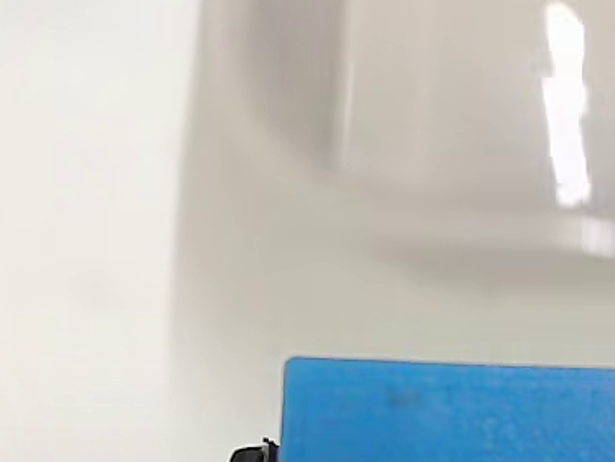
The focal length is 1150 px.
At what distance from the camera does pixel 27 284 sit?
0.33 metres

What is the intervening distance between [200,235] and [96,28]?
0.264 feet

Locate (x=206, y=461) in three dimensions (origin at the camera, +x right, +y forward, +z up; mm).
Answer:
(-28, 307, -63)

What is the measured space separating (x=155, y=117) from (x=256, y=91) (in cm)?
3.2

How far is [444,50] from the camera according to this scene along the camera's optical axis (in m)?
0.34

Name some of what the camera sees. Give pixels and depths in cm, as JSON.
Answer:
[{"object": "bin", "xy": [571, 75], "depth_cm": 33.7}]

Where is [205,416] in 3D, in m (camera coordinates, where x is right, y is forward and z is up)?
(-0.029, 0.311, -0.051)

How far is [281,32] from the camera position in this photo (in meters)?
0.35

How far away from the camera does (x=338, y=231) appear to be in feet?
1.07

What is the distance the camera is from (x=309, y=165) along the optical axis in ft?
1.09

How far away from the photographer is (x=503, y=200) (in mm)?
325

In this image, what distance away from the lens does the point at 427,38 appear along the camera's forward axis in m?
0.34

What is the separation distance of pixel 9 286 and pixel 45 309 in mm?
14

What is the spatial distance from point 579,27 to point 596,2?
1.1 cm

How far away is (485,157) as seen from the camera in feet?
1.08
